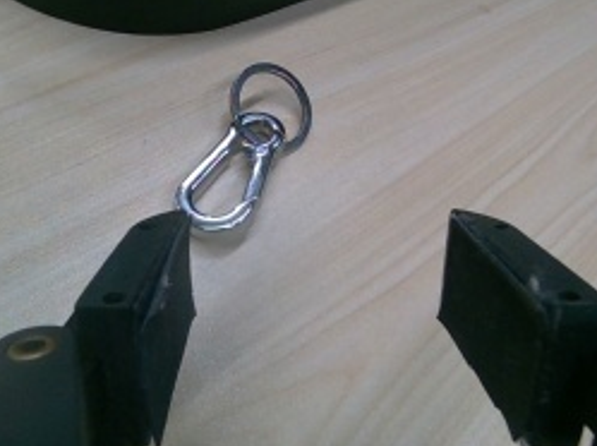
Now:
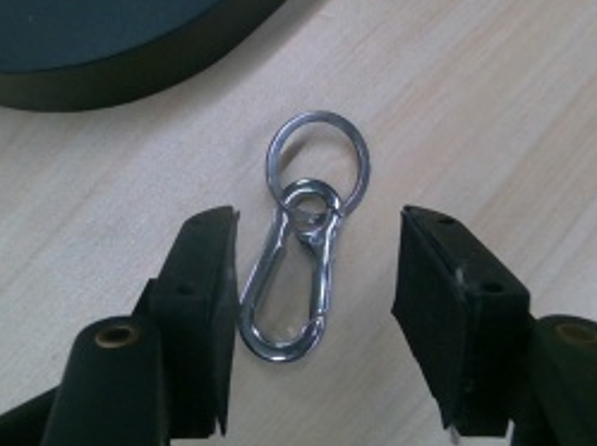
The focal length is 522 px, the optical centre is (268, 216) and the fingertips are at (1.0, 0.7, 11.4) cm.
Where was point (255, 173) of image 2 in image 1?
[217, 107]
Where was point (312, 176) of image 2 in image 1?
[265, 117]
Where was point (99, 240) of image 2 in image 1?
[71, 114]
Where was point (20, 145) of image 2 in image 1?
[27, 32]
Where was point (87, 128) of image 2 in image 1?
[86, 39]
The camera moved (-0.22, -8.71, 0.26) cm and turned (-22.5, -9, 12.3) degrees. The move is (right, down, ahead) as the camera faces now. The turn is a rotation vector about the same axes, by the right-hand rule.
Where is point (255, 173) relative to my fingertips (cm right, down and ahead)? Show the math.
In image 1: (217, 107)
Lens distortion: small
With the camera's turn undone = (217, 107) rotated by (22.5, 9, -12.3) degrees = (247, -129)
Parallax in y = -129 - 173 = -302 px
Pixels from centre = -129 - 216 = -345 px
Depth = (focal length * move down - pixels from centre * move ahead) / parallax = (522 * (-8.71) - (-345) * 0.26) / (-302) = (-4546.62 - (-89.7)) / (-302) = -4456.92 / (-302) = 14.8 cm
Right of the camera = (x - centre x) * depth / focal length = (255 - 268) * 14.8 / 522 = -0.4 cm
Down from the camera = (y - centre y) * depth / focal length = (173 - 216) * 14.8 / 522 = -1.2 cm
Offset = (right, down, depth) - fingertips = (-0.4, -1.2, 14.8) - (1.0, 0.7, 11.4) = (-1.4, -1.9, 3.4) cm
If I closed now, would that point be between the fingertips? no
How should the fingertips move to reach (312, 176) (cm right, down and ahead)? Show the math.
In image 1: (265, 117)
Lens distortion: small
With the camera's turn undone = (265, 117) rotated by (22.5, 9, -12.3) degrees = (305, -133)
Parallax in y = -133 - 176 = -309 px
Pixels from centre = -133 - 216 = -349 px
Depth = (focal length * move down - pixels from centre * move ahead) / parallax = (522 * (-8.71) - (-349) * 0.26) / (-309) = (-4546.62 - (-90.74)) / (-309) = -4455.88 / (-309) = 14.4 cm
Right of the camera = (x - centre x) * depth / focal length = (312 - 268) * 14.4 / 522 = 1.2 cm
Down from the camera = (y - centre y) * depth / focal length = (176 - 216) * 14.4 / 522 = -1.1 cm
Offset = (right, down, depth) - fingertips = (1.2, -1.1, 14.4) - (1.0, 0.7, 11.4) = (0.2, -1.8, 3.0) cm
If I closed now, would that point be between the fingertips? no
